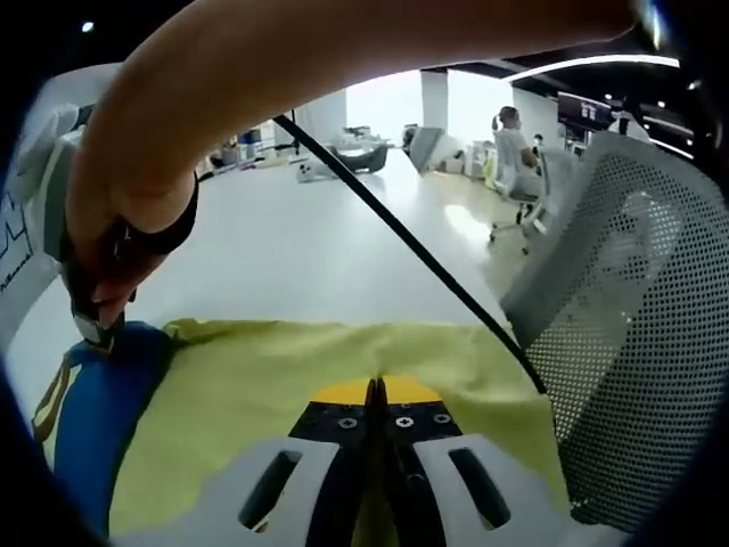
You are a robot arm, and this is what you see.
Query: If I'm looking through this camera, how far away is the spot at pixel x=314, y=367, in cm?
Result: I'd say 13.4 centimeters.
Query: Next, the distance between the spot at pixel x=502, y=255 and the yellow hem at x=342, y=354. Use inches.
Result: Just about 86.2 inches.
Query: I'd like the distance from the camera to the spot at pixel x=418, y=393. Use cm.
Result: I'd estimate 8.9 centimeters.
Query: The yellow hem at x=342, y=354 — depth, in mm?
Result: I'd say 140 millimeters.
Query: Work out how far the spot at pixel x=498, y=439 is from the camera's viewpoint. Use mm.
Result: Close to 86 millimeters.
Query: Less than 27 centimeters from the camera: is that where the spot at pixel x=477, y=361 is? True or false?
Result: True.
